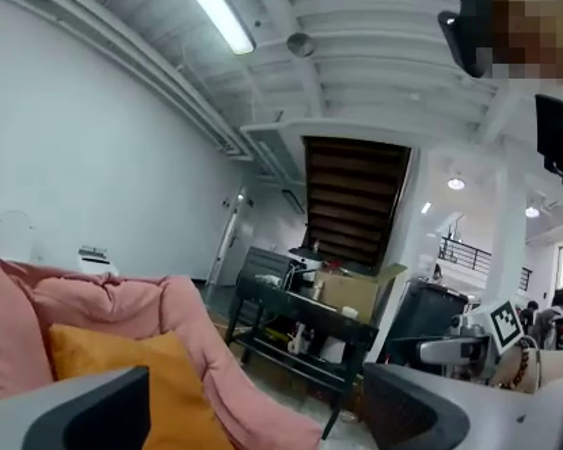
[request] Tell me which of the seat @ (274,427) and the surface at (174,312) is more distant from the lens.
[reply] Looks like the surface at (174,312).
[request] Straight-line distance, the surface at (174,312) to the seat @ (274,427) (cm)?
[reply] Roughly 47.4 cm in a straight line.
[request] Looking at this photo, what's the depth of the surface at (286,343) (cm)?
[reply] Maybe 157.6 cm.
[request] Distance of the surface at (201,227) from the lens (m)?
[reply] The depth is 3.164 m.
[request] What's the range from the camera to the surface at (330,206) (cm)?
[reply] I'd estimate 334.5 cm.
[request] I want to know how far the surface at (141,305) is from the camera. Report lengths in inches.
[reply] Approximately 18.5 in.
